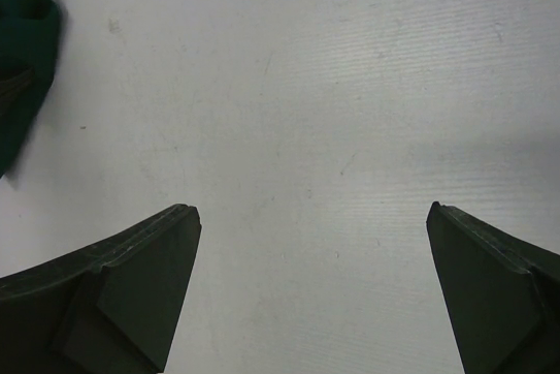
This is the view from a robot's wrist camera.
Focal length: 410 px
After going 20 cm forward, am I still short of the woven green cloth wrap at pixel column 23, row 21? Reply YES or NO.
YES

Left of the end effector or right of it, where's the woven green cloth wrap at pixel column 23, row 21? Answer in a sentence.
That's left.

